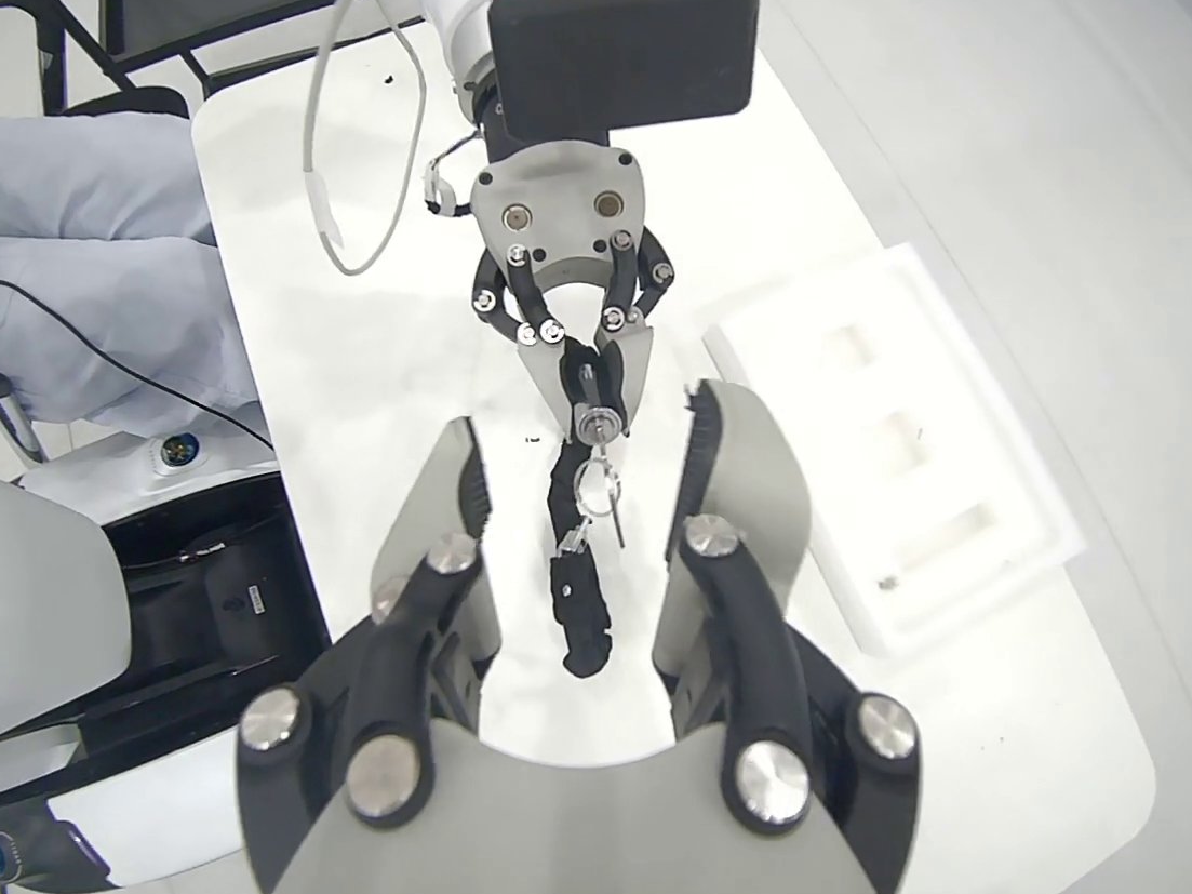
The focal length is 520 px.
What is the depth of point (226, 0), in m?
0.81
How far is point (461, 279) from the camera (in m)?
0.48
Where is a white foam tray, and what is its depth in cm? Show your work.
Pixel: (938, 501)
Edge pixels: (807, 276), (982, 614)
Size in the image = sqrt((982 - 807)^2 + (614 - 276)^2) = 381 px
Physical size: about 31.3 cm
Depth = focal length * physical size / size in the image = 520 * 31.3 / 381 = 42.7 cm
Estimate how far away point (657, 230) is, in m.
0.50
